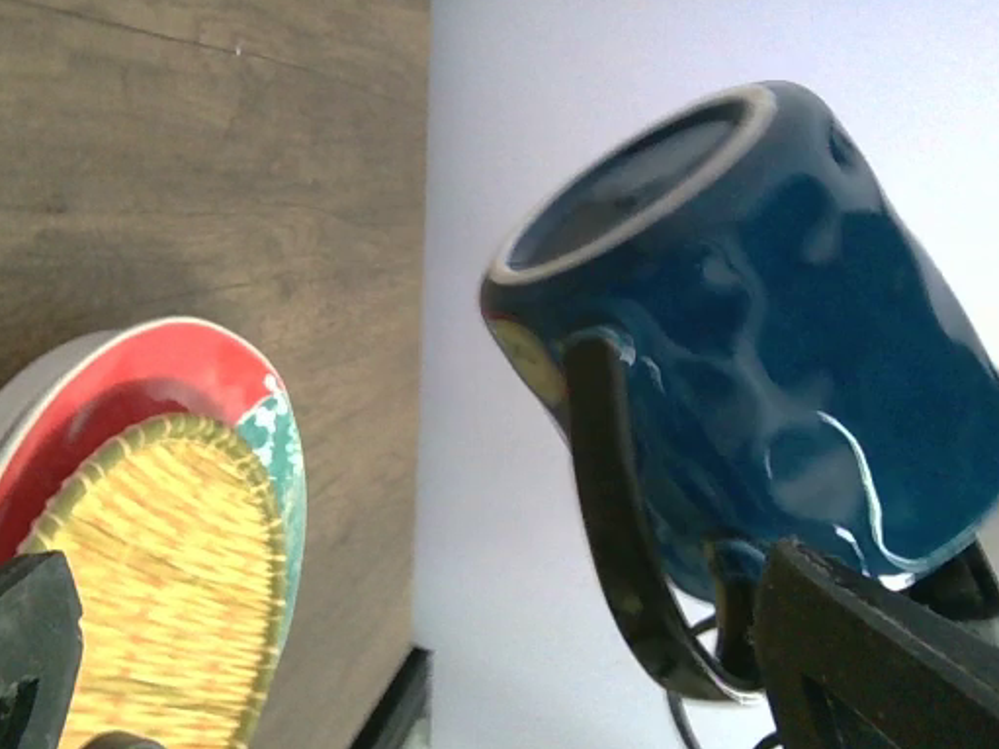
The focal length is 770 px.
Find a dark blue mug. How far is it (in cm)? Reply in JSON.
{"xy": [822, 403], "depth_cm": 13.6}
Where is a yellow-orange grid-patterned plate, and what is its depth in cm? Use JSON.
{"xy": [165, 523], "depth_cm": 31.6}
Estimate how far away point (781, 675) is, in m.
0.09
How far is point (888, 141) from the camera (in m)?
0.61
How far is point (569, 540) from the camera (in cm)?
76.2
